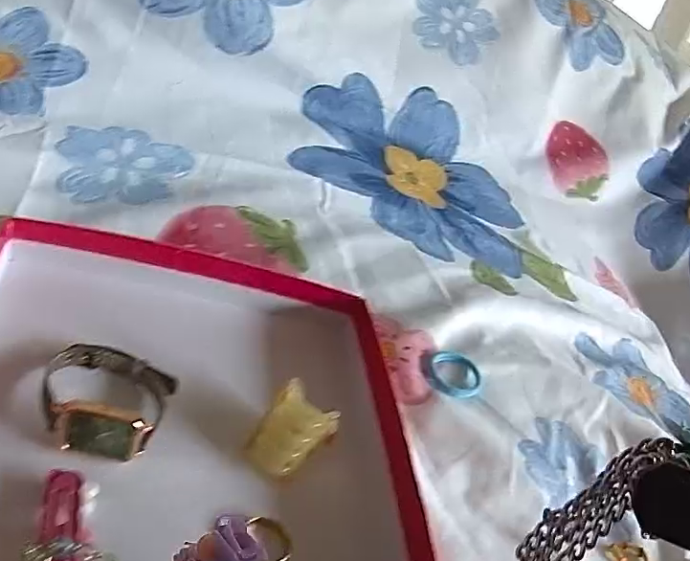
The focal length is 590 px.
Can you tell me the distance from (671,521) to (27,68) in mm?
551

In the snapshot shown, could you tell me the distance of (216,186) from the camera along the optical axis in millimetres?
475

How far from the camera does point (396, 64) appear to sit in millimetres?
647

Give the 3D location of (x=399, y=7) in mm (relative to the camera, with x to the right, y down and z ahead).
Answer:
(74, -316, 625)

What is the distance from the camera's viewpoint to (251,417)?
0.278 m

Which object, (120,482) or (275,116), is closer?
(120,482)

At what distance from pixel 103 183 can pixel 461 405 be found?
312mm

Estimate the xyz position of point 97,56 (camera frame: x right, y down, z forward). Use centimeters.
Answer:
(-21.5, -22.5, 49.8)

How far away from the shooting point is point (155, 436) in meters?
0.244

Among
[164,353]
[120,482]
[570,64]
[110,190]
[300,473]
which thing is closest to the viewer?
[120,482]

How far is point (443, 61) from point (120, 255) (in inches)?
19.76

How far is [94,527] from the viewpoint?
0.195 metres

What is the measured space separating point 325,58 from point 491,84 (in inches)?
8.71

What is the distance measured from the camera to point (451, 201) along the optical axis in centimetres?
65.5

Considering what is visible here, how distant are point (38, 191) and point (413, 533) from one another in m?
0.352

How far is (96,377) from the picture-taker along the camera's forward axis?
255 mm

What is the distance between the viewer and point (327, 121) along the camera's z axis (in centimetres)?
62.3

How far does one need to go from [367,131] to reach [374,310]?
29.2 cm

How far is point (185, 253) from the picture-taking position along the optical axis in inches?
12.66

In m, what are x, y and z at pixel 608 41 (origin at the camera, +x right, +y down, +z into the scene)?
(0.386, -0.365, 0.747)

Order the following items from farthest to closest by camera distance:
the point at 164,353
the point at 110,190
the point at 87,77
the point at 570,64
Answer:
the point at 570,64, the point at 87,77, the point at 110,190, the point at 164,353

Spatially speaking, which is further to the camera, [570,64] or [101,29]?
[570,64]

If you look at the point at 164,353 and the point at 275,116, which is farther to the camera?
the point at 275,116
